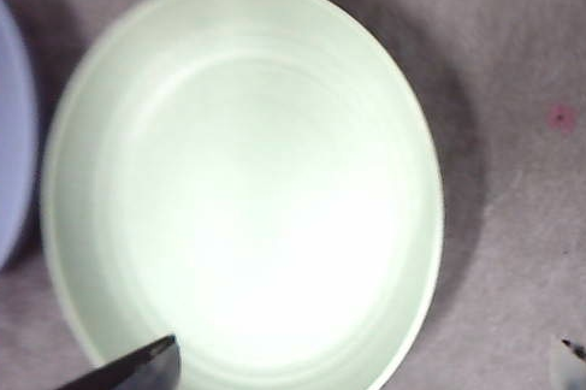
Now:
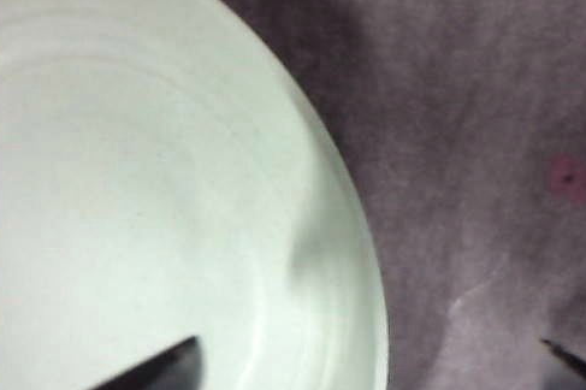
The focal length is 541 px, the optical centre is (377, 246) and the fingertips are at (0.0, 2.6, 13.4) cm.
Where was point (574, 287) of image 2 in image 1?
[566, 188]
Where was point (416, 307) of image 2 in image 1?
[462, 213]
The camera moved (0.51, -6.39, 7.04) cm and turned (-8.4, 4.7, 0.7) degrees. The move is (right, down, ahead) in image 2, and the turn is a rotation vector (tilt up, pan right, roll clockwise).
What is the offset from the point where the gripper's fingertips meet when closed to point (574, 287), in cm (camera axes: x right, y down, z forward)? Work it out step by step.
Match in image 1: (566, 188)
Lens distortion: small
Corrected for the turn = (566, 188) rotated by (8.4, -4.7, -0.7) degrees = (521, 106)
Shift in y = 106 - 287 = -181 px
Pixels from centre = 106 - 246 = -140 px
Depth = (focal length * move down - pixels from centre * move ahead) / shift = (541 * (-6.39) - (-140) * 7.04) / (-181) = (-3456.99 - (-985.6)) / (-181) = -2471.39 / (-181) = 13.7 cm
Right of the camera = (x - centre x) * depth / focal length = (574 - 377) * 13.7 / 541 = 5.0 cm
Down from the camera = (y - centre y) * depth / focal length = (287 - 246) * 13.7 / 541 = 1.0 cm
Offset = (right, down, depth) - fingertips = (5.0, 1.0, 13.7) - (0.0, 2.6, 13.4) = (5.0, -1.6, 0.3) cm
Between the fingers? maybe
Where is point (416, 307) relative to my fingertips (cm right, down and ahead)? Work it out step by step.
Match in image 1: (462, 213)
Lens distortion: small
Corrected for the turn = (462, 213) rotated by (8.4, -4.7, -0.7) degrees = (417, 132)
Shift in y = 132 - 307 = -175 px
Pixels from centre = 132 - 246 = -114 px
Depth = (focal length * move down - pixels from centre * move ahead) / shift = (541 * (-6.39) - (-114) * 7.04) / (-175) = (-3456.99 - (-802.56)) / (-175) = -2654.43 / (-175) = 15.2 cm
Right of the camera = (x - centre x) * depth / focal length = (416 - 377) * 15.2 / 541 = 1.1 cm
Down from the camera = (y - centre y) * depth / focal length = (307 - 246) * 15.2 / 541 = 1.7 cm
Offset = (right, down, depth) - fingertips = (1.1, 1.7, 15.2) - (0.0, 2.6, 13.4) = (1.1, -0.9, 1.8) cm
Between the fingers? no
